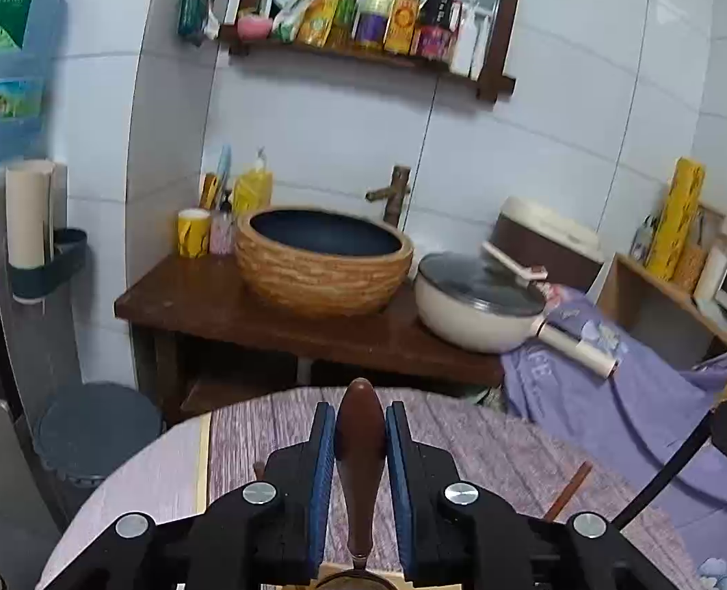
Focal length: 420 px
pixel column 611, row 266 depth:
119.7 cm
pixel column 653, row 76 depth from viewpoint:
93.3 cm
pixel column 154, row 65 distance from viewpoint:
66.4 cm
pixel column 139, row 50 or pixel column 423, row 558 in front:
pixel column 423, row 558
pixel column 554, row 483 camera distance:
51.2 cm
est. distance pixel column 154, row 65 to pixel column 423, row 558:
89.0 cm
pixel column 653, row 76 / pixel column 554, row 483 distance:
120.6 cm
